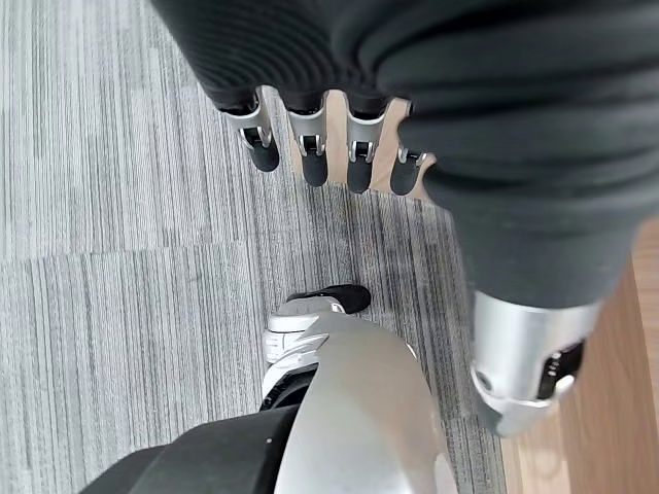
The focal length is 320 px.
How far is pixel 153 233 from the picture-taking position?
2.247 feet

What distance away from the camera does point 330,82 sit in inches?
2.98

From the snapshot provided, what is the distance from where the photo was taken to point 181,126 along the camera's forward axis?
0.69 metres

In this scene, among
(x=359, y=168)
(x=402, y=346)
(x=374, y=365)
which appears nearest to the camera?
(x=374, y=365)

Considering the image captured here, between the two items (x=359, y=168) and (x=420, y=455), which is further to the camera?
(x=359, y=168)

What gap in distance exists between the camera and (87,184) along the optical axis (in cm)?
67.8

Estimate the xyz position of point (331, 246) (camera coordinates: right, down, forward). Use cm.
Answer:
(-1.3, -4.0, 70.5)

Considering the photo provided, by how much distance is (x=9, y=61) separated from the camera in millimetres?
678

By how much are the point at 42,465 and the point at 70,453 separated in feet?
0.20

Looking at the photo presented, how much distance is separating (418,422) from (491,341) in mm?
45

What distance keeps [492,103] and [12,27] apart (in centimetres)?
108.9

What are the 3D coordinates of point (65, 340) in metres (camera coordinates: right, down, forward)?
(-0.559, 0.156, 0.662)

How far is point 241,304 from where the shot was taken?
0.69 metres

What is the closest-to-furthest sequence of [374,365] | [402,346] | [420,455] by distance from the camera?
[420,455] → [374,365] → [402,346]

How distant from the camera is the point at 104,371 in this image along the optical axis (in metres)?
0.67

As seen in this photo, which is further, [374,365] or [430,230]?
[430,230]

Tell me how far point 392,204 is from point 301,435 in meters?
0.67

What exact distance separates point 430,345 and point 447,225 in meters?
0.27

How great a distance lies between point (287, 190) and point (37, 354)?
615 mm

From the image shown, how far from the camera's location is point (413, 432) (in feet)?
0.32

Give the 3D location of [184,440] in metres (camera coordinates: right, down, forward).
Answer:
(-0.043, 0.050, 0.092)

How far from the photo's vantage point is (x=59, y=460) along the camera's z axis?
64.7 cm

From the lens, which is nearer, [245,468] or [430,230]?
[245,468]
